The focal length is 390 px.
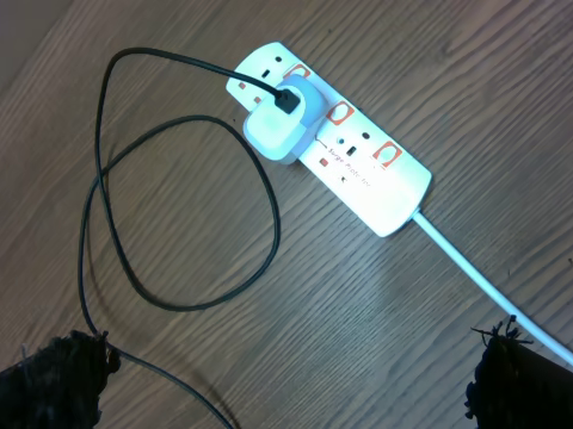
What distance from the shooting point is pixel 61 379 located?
0.253 feet

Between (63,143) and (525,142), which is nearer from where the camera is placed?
(525,142)

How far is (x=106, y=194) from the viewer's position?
0.434 metres

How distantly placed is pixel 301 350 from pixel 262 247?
101 mm

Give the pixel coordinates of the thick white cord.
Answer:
(479, 271)

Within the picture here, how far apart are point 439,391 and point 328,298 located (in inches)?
4.57

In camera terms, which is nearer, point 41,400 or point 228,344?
point 41,400

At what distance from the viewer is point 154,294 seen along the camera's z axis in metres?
0.405

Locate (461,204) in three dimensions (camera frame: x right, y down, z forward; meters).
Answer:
(0.143, -0.008, 0.312)

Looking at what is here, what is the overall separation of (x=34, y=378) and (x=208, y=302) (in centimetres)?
32.1

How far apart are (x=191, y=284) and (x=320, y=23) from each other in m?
0.283

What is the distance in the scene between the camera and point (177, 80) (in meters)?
0.412

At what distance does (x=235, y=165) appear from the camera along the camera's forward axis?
1.256 feet

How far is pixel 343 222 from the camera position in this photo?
34.4 centimetres

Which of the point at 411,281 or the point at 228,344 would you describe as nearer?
the point at 411,281

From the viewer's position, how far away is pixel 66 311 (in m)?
0.444

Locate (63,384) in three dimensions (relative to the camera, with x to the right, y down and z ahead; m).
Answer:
(-0.045, 0.034, 0.078)

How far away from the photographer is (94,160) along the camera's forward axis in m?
0.443
